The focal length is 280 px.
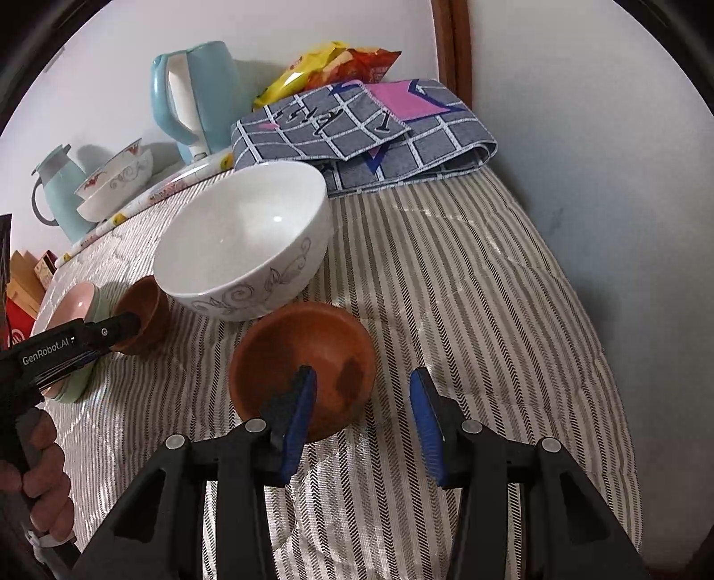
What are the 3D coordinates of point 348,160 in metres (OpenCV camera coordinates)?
(-0.013, -0.138, 0.239)

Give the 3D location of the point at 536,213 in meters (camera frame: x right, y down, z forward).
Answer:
(0.261, -0.135, 0.337)

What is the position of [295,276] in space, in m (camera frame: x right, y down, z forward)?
(-0.035, -0.014, 0.139)

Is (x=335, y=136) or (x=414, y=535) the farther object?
(x=335, y=136)

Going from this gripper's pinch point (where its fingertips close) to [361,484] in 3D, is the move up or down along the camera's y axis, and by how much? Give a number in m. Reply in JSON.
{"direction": "down", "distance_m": 0.051}

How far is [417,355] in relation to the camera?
0.15 m

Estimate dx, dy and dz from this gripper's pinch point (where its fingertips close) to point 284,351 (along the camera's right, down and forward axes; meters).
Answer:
(-0.043, -0.012, 0.011)

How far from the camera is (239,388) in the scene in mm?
117

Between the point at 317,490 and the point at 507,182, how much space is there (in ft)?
1.60

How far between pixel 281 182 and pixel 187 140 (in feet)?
0.83

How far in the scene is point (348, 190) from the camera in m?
0.23

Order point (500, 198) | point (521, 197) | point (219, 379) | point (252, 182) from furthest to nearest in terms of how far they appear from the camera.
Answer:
1. point (521, 197)
2. point (500, 198)
3. point (252, 182)
4. point (219, 379)

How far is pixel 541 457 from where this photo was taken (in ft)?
0.17

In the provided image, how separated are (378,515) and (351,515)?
0.01 m

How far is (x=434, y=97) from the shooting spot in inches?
9.23

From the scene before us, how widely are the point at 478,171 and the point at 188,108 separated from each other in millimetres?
388

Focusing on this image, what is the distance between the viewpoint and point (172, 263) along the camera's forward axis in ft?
0.48

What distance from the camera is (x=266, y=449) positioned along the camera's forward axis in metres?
0.07

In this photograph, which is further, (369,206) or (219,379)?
(369,206)

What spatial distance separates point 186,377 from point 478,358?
0.19 meters

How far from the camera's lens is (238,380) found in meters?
0.12

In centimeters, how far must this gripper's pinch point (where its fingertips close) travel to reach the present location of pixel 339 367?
1.4

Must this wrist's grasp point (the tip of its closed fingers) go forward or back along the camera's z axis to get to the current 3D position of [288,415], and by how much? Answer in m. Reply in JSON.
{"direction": "back", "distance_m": 0.051}

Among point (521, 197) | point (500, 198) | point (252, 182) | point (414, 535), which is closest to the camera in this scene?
point (414, 535)

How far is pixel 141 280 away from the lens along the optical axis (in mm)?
178

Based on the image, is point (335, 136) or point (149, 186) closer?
point (335, 136)

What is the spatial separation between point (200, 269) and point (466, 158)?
245mm
